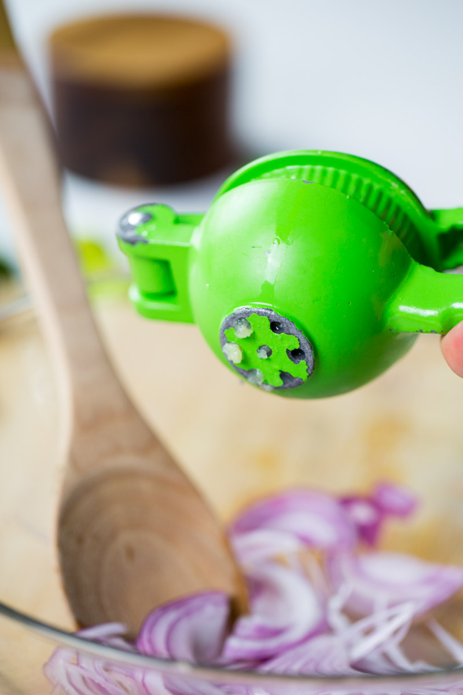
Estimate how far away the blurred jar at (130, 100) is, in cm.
155.0
